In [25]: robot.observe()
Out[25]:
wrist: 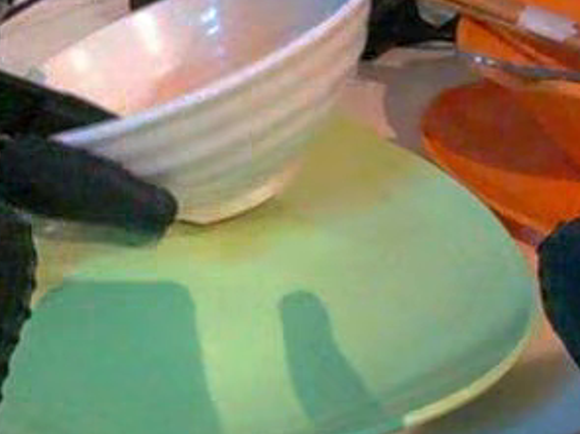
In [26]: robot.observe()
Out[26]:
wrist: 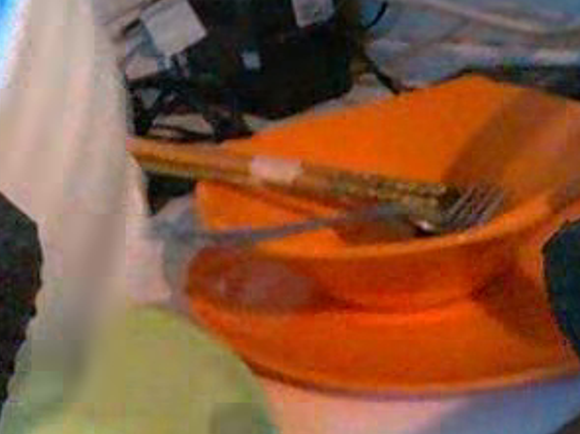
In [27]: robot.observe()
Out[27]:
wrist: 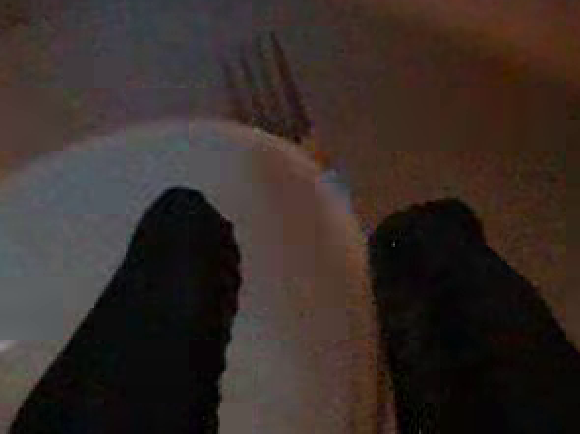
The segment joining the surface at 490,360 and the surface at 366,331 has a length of 33 millimetres.
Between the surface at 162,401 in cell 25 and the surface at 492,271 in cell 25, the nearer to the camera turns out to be the surface at 162,401 in cell 25.
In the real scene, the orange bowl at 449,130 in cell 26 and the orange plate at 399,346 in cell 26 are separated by 149 millimetres, point to point.
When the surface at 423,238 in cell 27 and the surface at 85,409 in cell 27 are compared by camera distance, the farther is the surface at 423,238 in cell 27.
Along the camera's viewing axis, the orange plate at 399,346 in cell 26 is 322 millimetres out.
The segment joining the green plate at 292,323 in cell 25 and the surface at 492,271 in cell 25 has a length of 69 millimetres.
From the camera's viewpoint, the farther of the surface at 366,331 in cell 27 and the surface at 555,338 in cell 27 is the surface at 366,331 in cell 27.
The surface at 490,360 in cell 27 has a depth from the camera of 70 millimetres.
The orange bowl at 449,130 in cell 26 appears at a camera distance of 425 millimetres.
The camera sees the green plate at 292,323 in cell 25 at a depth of 260 millimetres.
